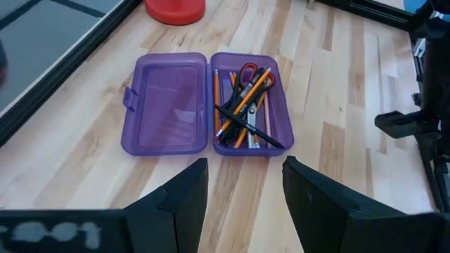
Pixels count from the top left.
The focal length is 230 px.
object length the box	29.0cm.
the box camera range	43.4cm.
